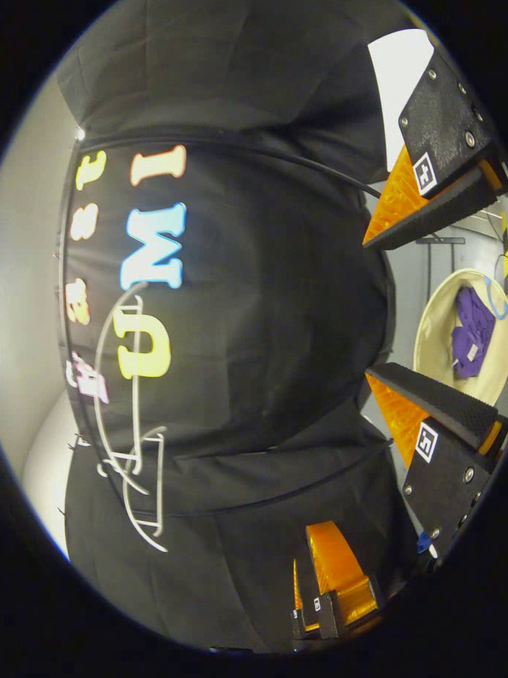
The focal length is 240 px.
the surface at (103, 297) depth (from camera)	83 cm
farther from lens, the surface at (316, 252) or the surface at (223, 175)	the surface at (316, 252)
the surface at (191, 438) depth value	105 cm
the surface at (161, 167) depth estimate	69 cm
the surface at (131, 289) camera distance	83 cm
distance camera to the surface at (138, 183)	70 cm
